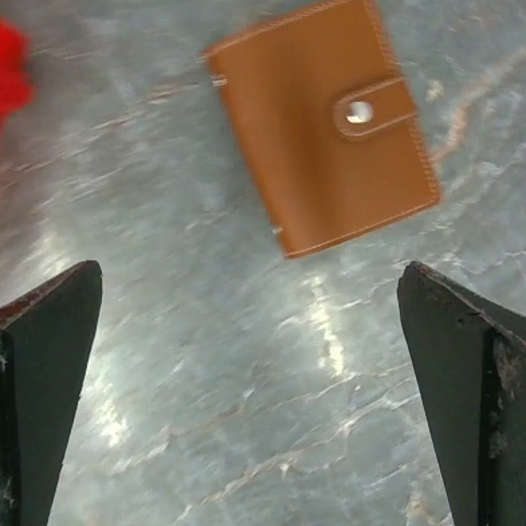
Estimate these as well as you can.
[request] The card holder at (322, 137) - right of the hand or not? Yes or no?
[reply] yes
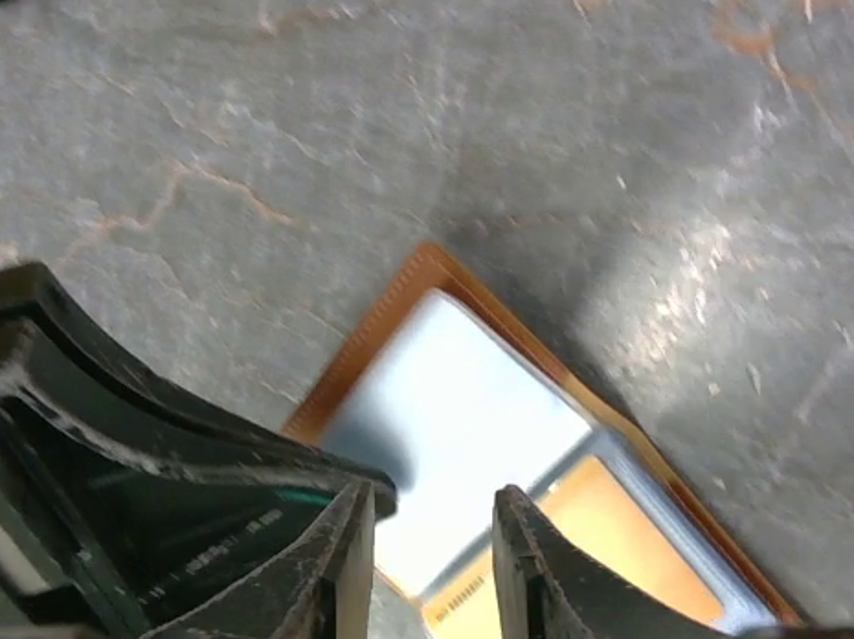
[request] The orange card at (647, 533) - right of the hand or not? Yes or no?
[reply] yes
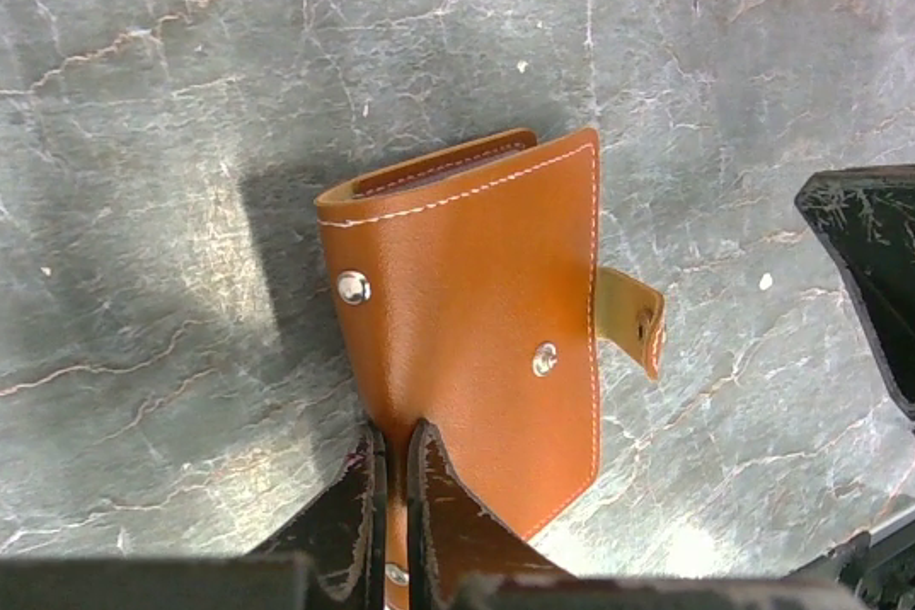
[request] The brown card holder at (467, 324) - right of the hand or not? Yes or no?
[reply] yes
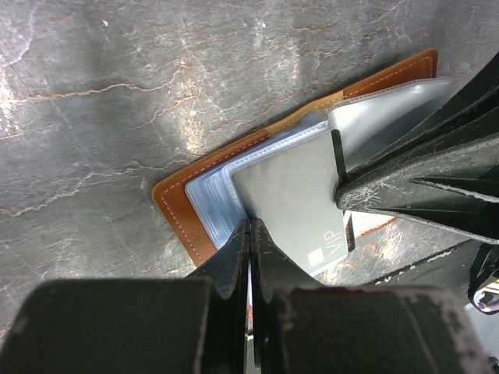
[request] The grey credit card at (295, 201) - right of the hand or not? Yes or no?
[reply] yes
